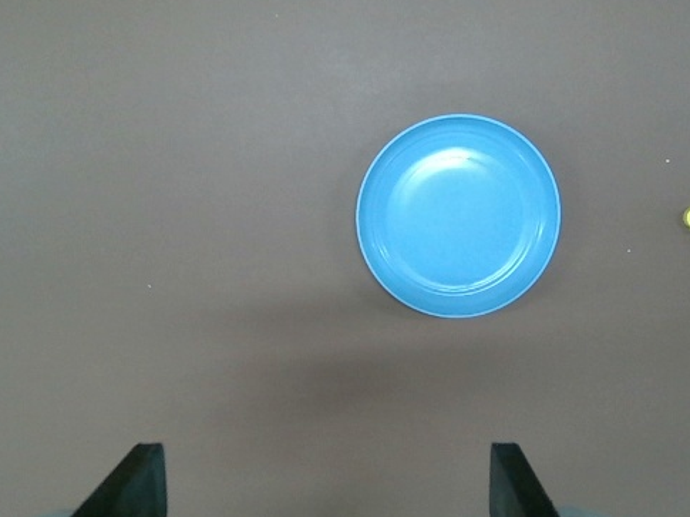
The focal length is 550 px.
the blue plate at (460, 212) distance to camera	21.6 inches
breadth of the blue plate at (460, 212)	7.7 inches
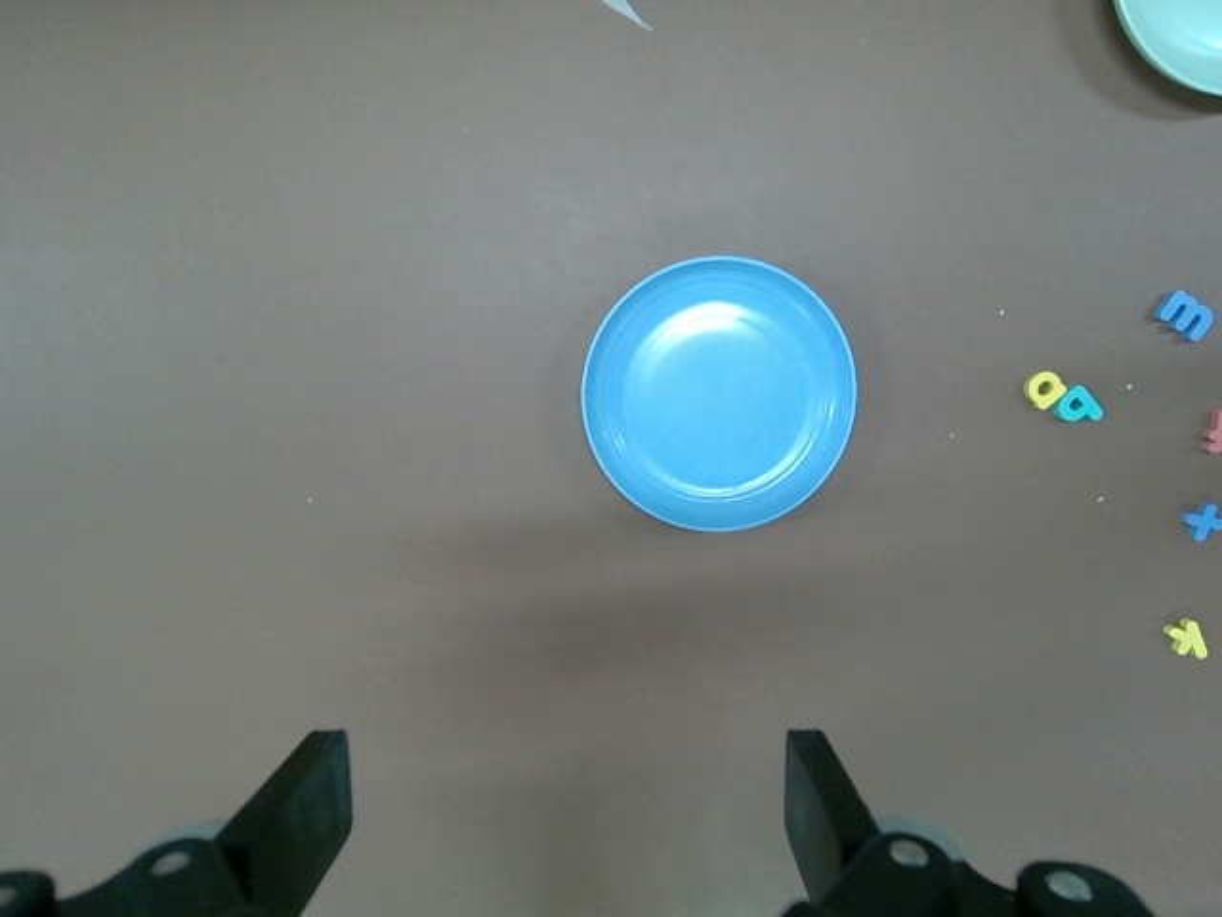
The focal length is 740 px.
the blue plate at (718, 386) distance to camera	21.5 inches
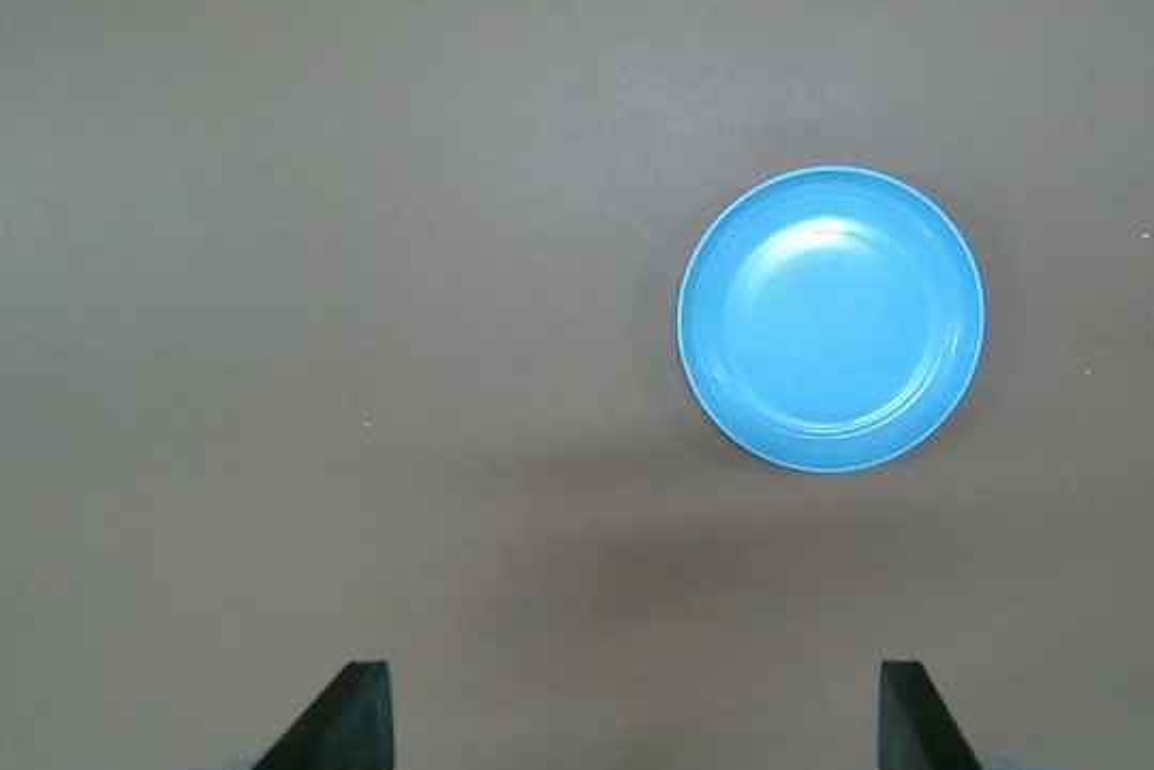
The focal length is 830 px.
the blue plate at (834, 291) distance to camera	21.6 inches
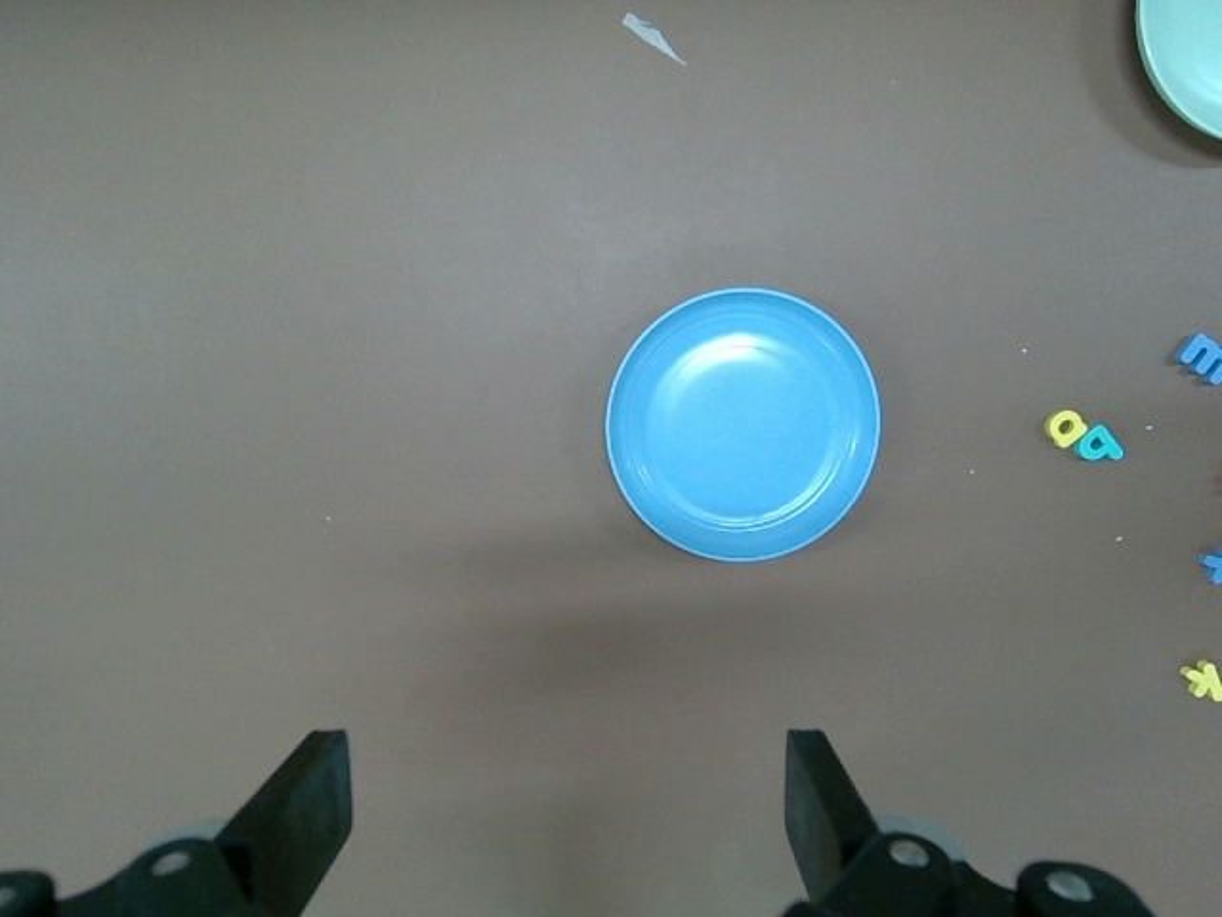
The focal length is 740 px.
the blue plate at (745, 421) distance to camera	21.6 inches
